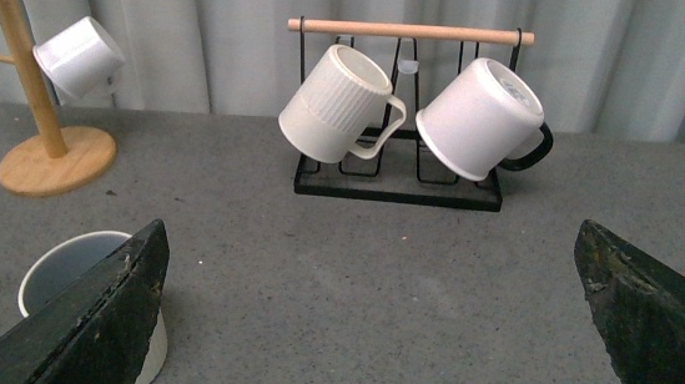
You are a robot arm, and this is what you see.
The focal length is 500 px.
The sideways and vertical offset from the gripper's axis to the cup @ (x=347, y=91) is 1 centimetre right and 14 centimetres down.
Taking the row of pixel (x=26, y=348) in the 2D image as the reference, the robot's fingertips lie above it.
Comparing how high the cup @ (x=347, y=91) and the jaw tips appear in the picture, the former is higher.
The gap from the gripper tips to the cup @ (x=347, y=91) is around 36 centimetres.
